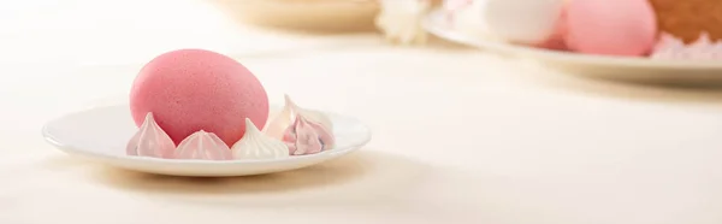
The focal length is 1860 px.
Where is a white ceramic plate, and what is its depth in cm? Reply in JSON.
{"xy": [119, 129], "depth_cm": 81.7}
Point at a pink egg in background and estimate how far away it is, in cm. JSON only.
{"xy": [199, 95], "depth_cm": 77.6}
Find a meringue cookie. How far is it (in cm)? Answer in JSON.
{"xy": [291, 117], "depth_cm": 79.3}
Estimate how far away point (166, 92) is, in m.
0.776
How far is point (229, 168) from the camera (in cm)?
73.9
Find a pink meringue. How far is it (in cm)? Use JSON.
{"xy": [203, 147], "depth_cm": 75.6}
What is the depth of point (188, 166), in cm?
73.6
